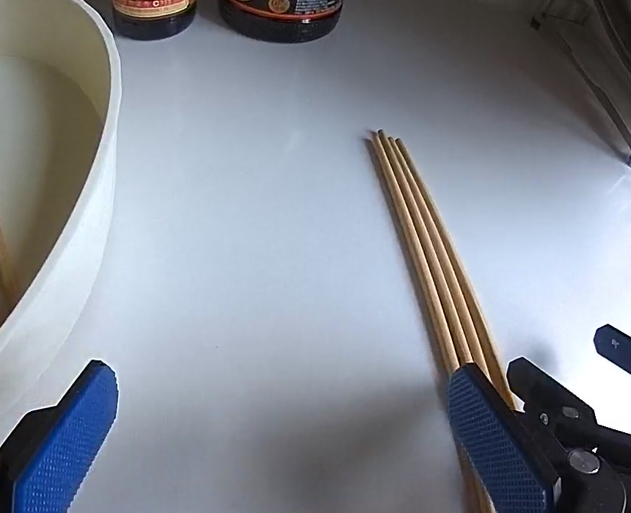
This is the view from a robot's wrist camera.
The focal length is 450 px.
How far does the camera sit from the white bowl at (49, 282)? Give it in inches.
4.7
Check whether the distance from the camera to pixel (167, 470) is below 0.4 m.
yes
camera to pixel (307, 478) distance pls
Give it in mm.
182
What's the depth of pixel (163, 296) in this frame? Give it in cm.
20.8
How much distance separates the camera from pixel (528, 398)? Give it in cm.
17.6
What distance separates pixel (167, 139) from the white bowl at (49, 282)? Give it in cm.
15.4
